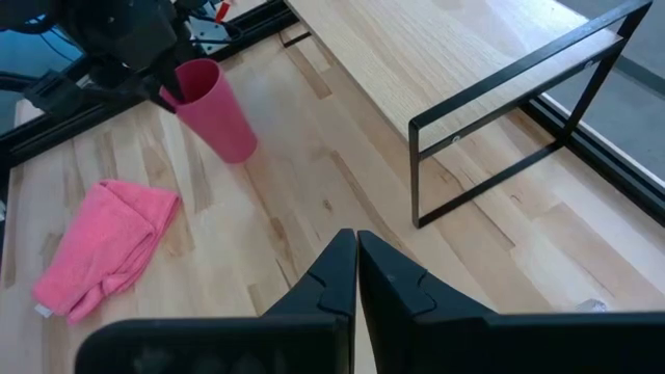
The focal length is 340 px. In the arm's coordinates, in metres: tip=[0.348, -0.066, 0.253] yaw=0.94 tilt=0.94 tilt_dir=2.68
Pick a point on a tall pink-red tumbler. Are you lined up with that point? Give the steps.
Tall pink-red tumbler: pixel (219, 115)
Spot straight below the gripper: (402, 346)
Offset right in the image ≈ -0.182 m
Offset up in the image ≈ 0.240 m
Image right, in the arm's axes = (cos(yaw), sin(yaw)) = (cos(0.94), sin(0.94)) = (0.590, 0.808)
Image up, in the arm's axes = (-sin(yaw), cos(yaw)) = (-0.808, 0.590)
Move = offset right × image right + offset up × image up = -0.182 × (0.590, 0.808) + 0.240 × (-0.808, 0.590) = (-0.301, -0.005) m
Target = tip + move = (0.348, -0.066) + (-0.301, -0.005) = (0.047, -0.071) m
Distance to move = √((-0.301)² + (-0.005)²) = 0.301 m
Lined up (within 0.02 m)? 0.301 ≥ 0.02, so no
